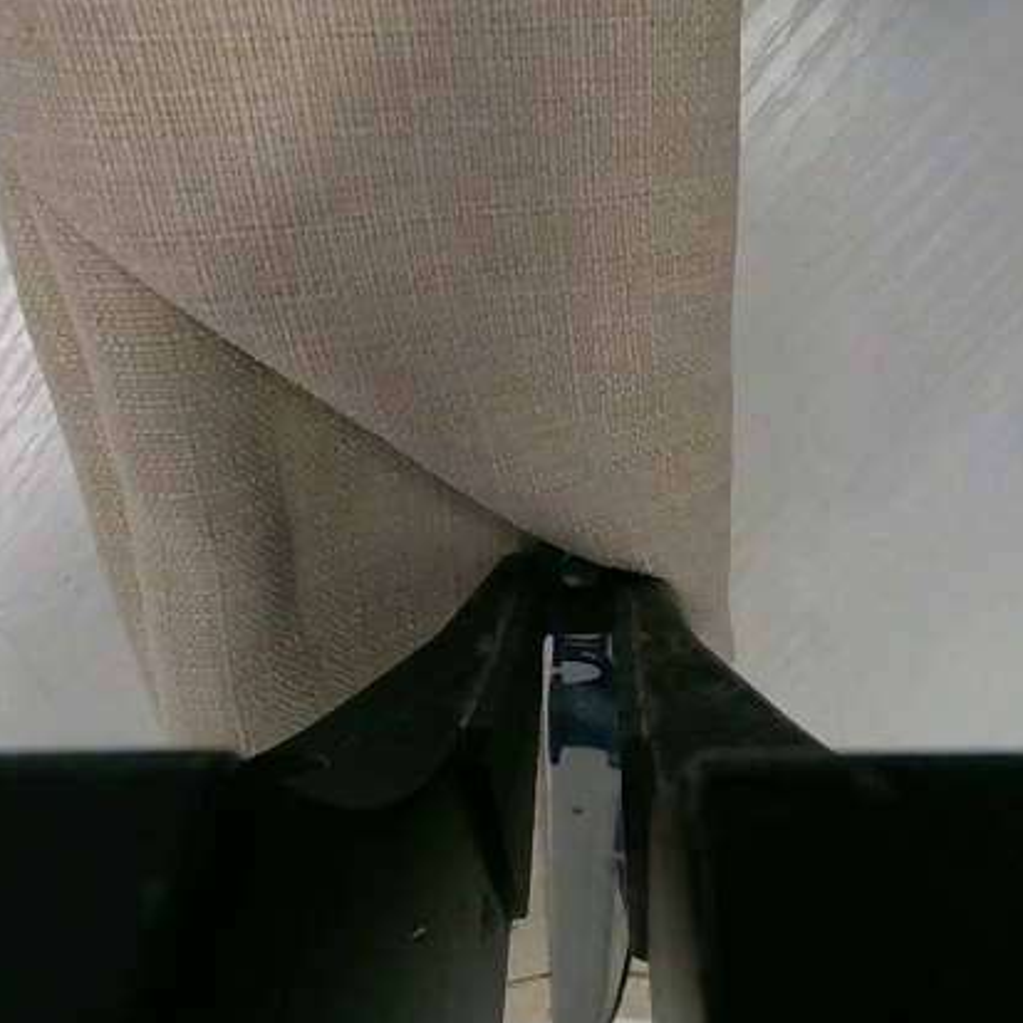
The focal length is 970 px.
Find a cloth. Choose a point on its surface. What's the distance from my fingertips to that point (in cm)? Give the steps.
Where the fingertips would meet: pixel (580, 573), depth ≈ 14.9 cm
Cloth: pixel (360, 142), depth ≈ 10.3 cm
Forward = object depth - fingertip depth = 10.3 - 14.9 = -4.6 cm
Right of the fingertips ≈ -2.2 cm
Down from the fingertips ≈ -5.1 cm
Straight-line distance = √(forward² + right² + down²) = √((-4.6)² + (-2.2)² + (-5.1)²) = 7.2 cm
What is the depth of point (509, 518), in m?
0.13
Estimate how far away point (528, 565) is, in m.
0.14
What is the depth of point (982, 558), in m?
0.18
